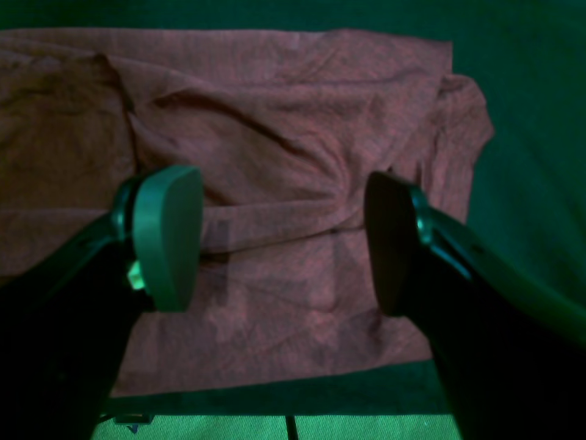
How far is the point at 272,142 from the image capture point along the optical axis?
7.52 inches

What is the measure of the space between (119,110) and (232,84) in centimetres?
6.1

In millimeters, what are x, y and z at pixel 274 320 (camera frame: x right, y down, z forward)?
(-11, 59, 197)

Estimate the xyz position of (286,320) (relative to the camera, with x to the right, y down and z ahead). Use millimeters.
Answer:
(-4, 59, 198)

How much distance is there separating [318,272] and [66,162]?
15.3cm

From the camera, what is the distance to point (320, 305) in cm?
19.9

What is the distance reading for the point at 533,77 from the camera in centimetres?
21.4

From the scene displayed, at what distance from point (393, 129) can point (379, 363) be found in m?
0.135

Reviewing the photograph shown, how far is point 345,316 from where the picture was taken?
201 mm

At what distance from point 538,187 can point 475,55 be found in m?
0.092

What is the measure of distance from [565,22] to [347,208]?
184mm

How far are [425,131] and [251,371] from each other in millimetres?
174

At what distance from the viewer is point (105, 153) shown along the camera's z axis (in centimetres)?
17.4

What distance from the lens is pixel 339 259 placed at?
200mm

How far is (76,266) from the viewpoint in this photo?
0.063 meters

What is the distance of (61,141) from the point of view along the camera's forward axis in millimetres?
172

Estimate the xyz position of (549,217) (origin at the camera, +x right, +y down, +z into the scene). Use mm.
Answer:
(163, -2, 219)

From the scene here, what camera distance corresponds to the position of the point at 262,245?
194 millimetres
